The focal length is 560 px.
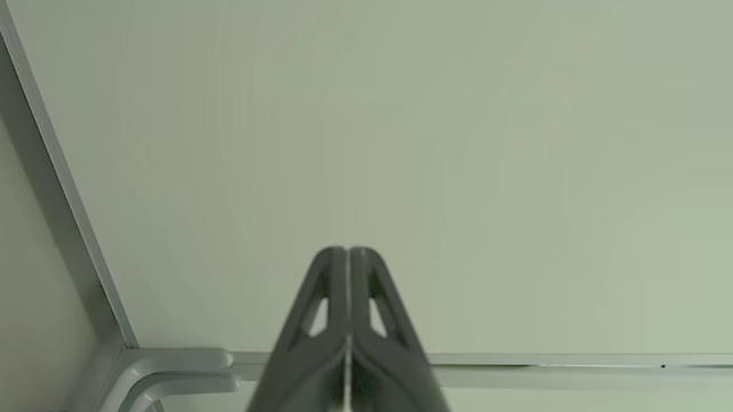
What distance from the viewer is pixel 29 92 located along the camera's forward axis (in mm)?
706

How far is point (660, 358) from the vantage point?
84.0 cm

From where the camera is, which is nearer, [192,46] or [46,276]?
[192,46]

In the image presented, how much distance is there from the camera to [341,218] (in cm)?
78.0

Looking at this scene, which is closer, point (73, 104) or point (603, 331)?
point (73, 104)

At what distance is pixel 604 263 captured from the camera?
774 mm

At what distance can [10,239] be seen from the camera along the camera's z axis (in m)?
0.75

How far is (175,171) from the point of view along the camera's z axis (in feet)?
2.46

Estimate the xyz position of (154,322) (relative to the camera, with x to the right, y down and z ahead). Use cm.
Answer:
(-34.3, 18.7, 86.7)

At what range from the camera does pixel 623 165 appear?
0.71 m

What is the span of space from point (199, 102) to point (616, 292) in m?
0.62

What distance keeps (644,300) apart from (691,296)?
6.0 cm

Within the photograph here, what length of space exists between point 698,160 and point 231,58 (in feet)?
1.88

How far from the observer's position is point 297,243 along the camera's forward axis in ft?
2.62

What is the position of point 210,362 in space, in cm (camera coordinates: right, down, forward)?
(-26.2, 26.2, 89.9)

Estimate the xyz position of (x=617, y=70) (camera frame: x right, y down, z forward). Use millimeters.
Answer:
(282, -151, 660)

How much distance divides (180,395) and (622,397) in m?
0.72

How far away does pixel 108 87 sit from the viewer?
2.287 feet

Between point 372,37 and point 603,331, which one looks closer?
point 372,37

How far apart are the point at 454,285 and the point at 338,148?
0.876 feet

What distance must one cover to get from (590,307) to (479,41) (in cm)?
41.2
